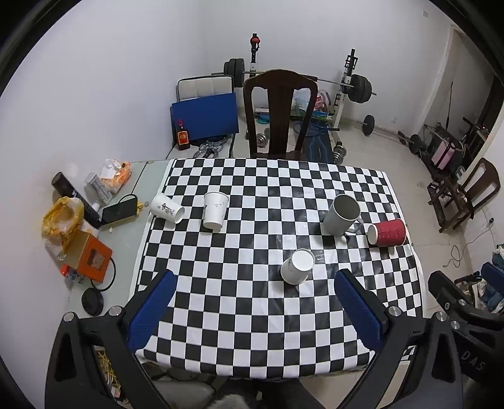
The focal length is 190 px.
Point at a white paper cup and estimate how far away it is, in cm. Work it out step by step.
Location: (216, 200)
Opposite edges: (214, 230), (216, 192)
Size in the image = sqrt((216 - 214)**2 + (230 - 192)**2) = 38 px
True size ~ 10.1 cm
Depth = focal length * true size / size in the image = 190 * 10.1 / 38 = 50.5 cm
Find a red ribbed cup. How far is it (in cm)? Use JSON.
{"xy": [386, 233], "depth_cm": 44.7}
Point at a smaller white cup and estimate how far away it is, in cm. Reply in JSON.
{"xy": [294, 270], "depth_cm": 39.1}
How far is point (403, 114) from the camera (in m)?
1.816
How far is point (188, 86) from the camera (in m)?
1.047
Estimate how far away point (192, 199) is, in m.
0.581
